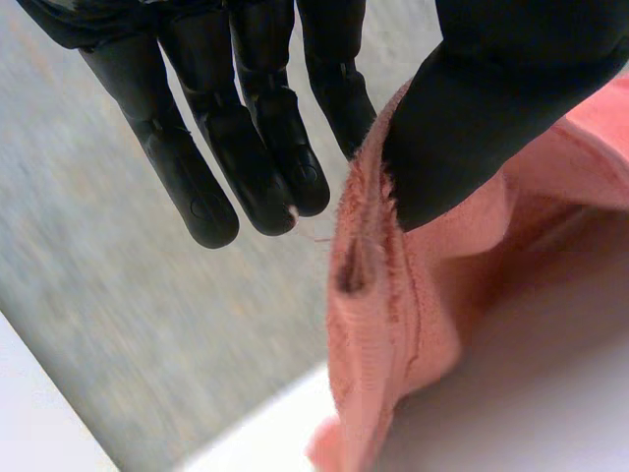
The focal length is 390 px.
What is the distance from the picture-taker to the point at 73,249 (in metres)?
0.53

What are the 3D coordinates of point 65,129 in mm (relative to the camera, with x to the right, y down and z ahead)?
(-348, -153, 532)

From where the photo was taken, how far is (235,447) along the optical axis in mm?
511

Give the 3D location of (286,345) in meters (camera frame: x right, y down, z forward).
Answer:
(-0.044, 0.161, 0.583)

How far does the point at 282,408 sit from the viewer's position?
0.54 m

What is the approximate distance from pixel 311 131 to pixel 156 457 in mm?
530

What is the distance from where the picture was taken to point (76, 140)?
534 mm

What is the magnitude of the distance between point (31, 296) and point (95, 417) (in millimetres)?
189

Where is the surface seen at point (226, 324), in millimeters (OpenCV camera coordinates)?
(-131, 125, 568)

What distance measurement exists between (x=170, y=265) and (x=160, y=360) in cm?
13.6

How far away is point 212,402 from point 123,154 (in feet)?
1.25

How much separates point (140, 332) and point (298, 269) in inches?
9.58

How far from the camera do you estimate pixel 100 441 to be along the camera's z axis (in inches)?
20.99

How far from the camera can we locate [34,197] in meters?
0.53

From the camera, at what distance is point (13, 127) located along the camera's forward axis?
521 millimetres

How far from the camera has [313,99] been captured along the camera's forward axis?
0.59m

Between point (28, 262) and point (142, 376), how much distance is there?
0.22 meters

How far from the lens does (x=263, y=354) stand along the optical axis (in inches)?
22.72

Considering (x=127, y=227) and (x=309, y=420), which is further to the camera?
(x=127, y=227)

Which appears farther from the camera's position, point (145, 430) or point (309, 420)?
point (145, 430)

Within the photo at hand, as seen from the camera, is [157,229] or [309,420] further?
[157,229]
